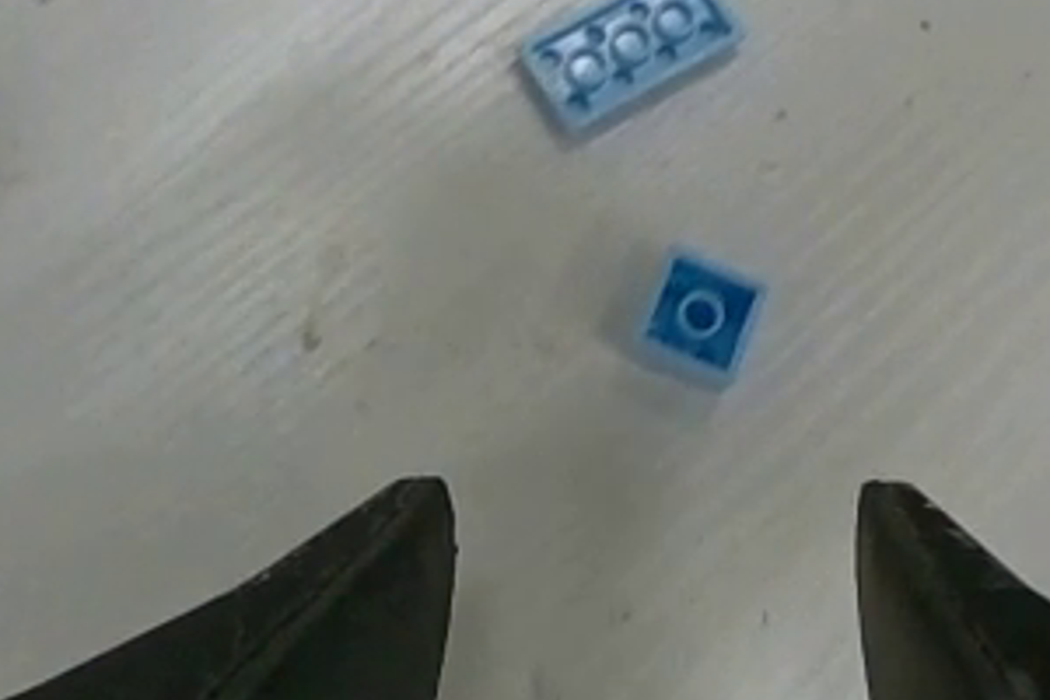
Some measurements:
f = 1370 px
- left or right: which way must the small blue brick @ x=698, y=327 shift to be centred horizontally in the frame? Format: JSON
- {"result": "left"}
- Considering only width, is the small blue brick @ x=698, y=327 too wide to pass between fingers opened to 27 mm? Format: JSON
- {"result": false}
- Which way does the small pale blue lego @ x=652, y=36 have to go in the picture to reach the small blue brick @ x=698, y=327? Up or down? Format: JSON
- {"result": "down"}
